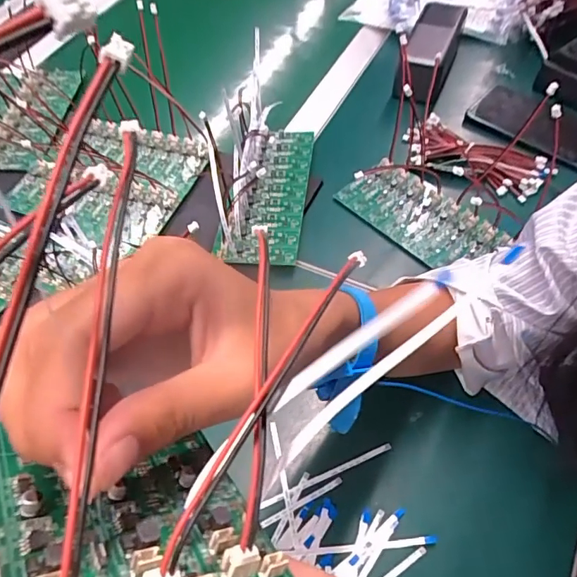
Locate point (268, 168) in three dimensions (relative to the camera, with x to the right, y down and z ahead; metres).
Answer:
(-0.023, -0.126, 0.526)

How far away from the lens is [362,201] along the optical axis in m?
0.503

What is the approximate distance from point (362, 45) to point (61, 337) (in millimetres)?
665

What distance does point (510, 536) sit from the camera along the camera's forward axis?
0.312 m

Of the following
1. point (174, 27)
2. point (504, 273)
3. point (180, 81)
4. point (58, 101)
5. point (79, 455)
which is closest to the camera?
point (79, 455)

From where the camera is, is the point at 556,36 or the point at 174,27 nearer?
the point at 556,36

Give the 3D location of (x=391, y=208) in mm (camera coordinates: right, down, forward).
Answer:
(104, -79, 498)

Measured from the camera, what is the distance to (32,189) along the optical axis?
1.753 ft

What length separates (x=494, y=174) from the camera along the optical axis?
50.6 centimetres

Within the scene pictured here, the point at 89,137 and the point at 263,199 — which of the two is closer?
the point at 263,199

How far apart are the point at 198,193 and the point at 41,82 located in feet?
1.010

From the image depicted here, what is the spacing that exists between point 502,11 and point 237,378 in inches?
28.65

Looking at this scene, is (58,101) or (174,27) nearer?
(58,101)

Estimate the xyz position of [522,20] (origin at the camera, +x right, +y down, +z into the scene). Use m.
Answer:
(0.294, -0.333, 0.647)

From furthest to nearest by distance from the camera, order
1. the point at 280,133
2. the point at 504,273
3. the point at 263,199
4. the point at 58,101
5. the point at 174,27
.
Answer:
1. the point at 174,27
2. the point at 58,101
3. the point at 280,133
4. the point at 263,199
5. the point at 504,273

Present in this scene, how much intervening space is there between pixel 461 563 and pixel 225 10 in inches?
38.78

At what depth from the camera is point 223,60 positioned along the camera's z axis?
118.8 cm

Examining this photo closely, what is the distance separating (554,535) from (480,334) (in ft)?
0.480

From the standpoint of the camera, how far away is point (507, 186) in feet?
1.666

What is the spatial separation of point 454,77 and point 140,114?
1.314 ft

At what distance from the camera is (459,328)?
31.4 centimetres

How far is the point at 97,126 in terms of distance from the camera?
1.910 ft

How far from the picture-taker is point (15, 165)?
0.564 m
